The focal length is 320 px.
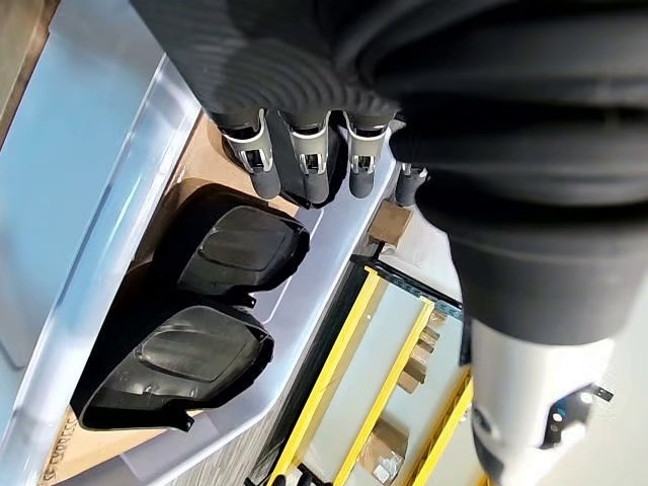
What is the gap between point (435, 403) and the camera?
1236 mm

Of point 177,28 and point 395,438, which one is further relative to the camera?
point 395,438

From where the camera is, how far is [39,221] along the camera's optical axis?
262mm

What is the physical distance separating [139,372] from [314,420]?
1.26 meters

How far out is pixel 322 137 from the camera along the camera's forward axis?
14.0 cm

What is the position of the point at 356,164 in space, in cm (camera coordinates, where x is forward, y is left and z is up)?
(16.1, -1.3, 4.9)

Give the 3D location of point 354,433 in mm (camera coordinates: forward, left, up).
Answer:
(1361, -103, -737)

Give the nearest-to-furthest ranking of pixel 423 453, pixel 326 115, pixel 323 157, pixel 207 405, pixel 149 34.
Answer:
1. pixel 326 115
2. pixel 323 157
3. pixel 149 34
4. pixel 207 405
5. pixel 423 453

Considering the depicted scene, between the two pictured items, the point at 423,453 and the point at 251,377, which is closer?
the point at 251,377

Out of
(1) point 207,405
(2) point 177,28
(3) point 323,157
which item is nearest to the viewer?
(2) point 177,28

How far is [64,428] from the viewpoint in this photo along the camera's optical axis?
25.5cm

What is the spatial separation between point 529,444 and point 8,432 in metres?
0.28

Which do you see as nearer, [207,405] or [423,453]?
[207,405]

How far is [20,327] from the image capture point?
0.26m

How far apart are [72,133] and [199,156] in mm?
98

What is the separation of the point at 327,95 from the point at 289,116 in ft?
0.12

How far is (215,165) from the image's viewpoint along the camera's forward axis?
29.1 cm

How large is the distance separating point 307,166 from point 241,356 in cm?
31.9

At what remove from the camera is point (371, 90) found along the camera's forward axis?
0.07 metres

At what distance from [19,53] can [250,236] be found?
26.9 centimetres

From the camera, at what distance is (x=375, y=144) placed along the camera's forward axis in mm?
145

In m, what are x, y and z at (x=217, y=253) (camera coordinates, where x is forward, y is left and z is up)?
(0.343, 0.123, 0.009)

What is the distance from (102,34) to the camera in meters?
0.26
